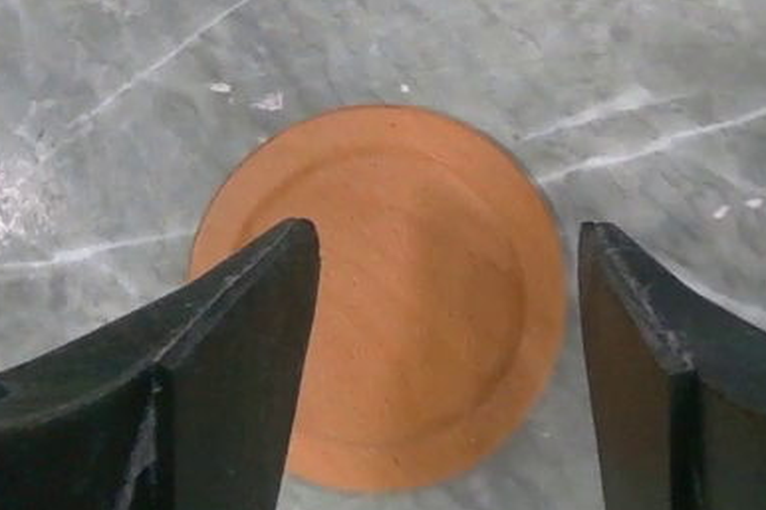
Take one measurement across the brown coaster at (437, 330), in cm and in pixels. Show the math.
Physical span ≈ 9.0 cm
Edge pixels: (307, 121), (479, 459)
Span in pixels = √((479 - 307)² + (459 - 121)²) = 379 px
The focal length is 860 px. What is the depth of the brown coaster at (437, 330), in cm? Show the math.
Depth = focal length × physical span / span in pixels = 860 × 9.0 / 379 = 20.4 cm
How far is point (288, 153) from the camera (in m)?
0.207
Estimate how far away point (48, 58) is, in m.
0.213
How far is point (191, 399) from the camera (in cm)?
8.5
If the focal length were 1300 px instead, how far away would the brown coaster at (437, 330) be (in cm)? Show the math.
Depth = focal length × physical span / span in pixels = 1300 × 9.0 / 379 = 30.9 cm
